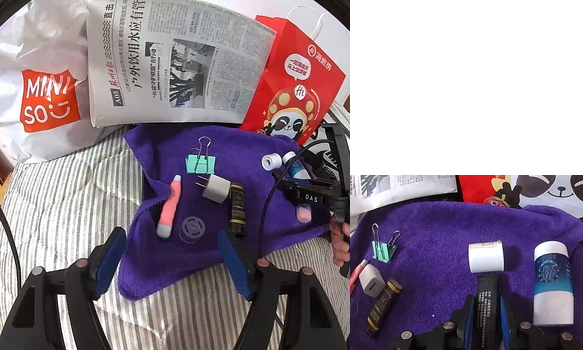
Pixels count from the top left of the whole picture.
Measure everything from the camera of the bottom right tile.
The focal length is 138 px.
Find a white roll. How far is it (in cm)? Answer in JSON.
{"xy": [486, 258], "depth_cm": 12.3}
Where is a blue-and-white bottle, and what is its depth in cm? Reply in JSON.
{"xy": [553, 284], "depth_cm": 9.8}
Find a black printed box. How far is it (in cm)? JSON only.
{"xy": [485, 313], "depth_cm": 10.9}
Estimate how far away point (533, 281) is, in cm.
13.4
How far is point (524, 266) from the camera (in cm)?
14.2
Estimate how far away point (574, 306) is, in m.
0.096
